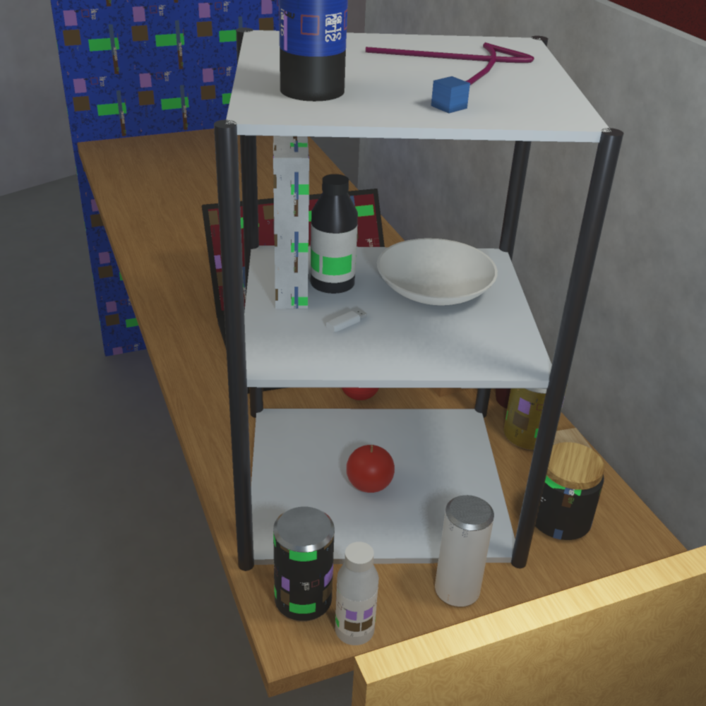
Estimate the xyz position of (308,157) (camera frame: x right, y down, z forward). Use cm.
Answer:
(-4.6, -20.1, 89.7)

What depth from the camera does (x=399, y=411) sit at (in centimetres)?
128.2

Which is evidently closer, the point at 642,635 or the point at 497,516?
the point at 642,635

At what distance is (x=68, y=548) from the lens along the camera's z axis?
1.869 metres

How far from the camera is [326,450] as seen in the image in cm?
120.7

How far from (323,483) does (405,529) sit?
0.428 ft

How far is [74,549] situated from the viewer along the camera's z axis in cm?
186.7

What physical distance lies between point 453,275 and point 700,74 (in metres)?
0.465

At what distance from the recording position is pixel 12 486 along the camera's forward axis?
6.603ft

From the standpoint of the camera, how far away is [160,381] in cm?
134.9

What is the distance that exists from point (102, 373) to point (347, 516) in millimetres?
1447

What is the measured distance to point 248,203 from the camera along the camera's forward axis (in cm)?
107.6

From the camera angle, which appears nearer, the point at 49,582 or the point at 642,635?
the point at 642,635

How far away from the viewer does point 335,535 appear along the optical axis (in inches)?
42.48

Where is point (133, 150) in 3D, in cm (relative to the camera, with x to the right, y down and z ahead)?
(-51.8, -47.7, 205.8)

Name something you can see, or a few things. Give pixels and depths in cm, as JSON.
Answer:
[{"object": "jar", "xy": [570, 491], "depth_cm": 104.9}, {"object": "plug", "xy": [345, 320], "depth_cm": 96.7}]

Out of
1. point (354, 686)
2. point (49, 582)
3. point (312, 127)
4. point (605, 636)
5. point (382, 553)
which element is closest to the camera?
point (354, 686)

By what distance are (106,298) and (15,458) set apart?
495 mm
